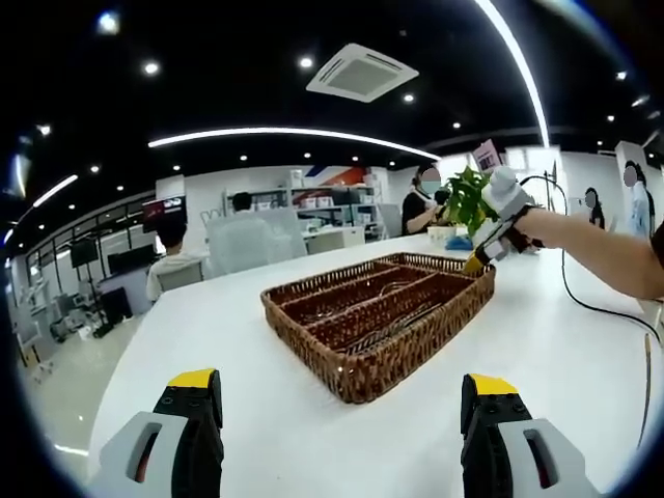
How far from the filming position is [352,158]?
5.417 m

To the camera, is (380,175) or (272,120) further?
(380,175)

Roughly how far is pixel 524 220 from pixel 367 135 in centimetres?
469.0

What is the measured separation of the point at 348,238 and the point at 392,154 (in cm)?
377.8

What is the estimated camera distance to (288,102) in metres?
2.444

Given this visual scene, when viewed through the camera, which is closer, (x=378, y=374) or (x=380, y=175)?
(x=378, y=374)

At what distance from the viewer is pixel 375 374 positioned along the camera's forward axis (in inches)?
6.36

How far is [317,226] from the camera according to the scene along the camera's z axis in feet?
11.645

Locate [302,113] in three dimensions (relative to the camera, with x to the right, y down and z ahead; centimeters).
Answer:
(-68.3, -253.8, 286.8)

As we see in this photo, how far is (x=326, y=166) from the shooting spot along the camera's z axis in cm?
550.2

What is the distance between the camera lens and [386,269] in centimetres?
44.9

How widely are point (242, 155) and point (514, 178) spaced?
17.264ft

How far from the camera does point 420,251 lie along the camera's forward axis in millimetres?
801

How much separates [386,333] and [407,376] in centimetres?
7.9

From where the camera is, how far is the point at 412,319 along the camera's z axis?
0.294m

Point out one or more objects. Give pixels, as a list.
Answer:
- white desk (581, 363)

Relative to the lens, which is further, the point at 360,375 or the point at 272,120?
the point at 272,120

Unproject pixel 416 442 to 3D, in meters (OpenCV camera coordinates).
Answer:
(0.051, 0.123, 0.114)
